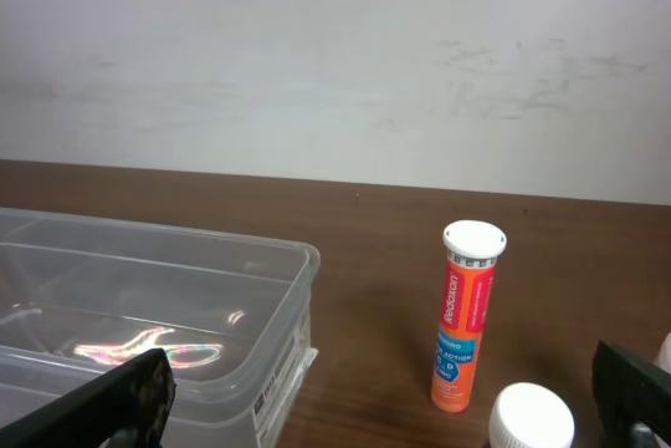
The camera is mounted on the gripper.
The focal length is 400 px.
Input: Which of left or right would make the claim 'the white cap located at [532, 422] isn't on the gripper's ___' the truth, judging by the camera view?
(A) right
(B) left
Output: B
Input: Splitting the image down the middle, would the right piece hold less or more of the container located at [474, 238] than the left piece?
(A) more
(B) less
Output: A
Input: After spinning the image half a turn, is the container located at [474, 238] on the right-hand side?
(A) no
(B) yes
Output: A
